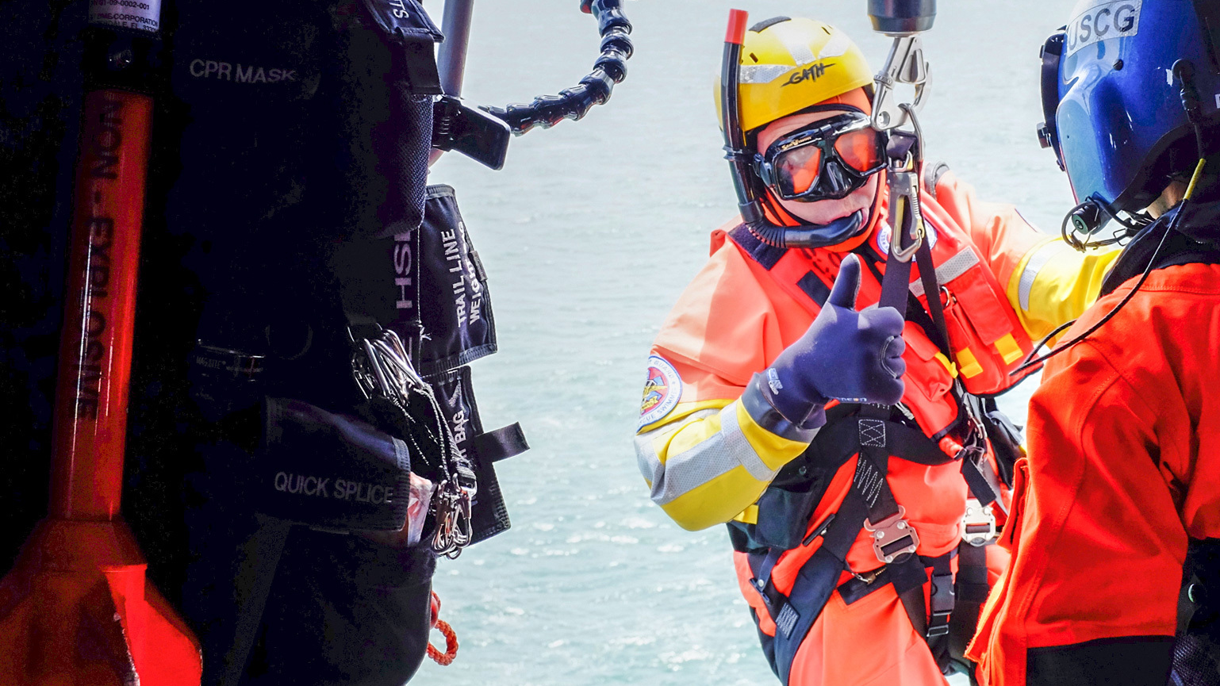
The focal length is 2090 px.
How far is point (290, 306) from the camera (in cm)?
179.1
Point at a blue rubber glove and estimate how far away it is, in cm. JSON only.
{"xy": [839, 357], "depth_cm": 246.6}
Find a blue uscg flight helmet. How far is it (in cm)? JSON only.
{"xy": [1196, 78], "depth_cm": 184.4}
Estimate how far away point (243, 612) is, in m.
1.793
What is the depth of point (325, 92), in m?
1.782
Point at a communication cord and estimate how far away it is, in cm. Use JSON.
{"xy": [1122, 301], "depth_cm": 179.5}
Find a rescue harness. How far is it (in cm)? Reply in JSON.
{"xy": [890, 439], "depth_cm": 264.0}
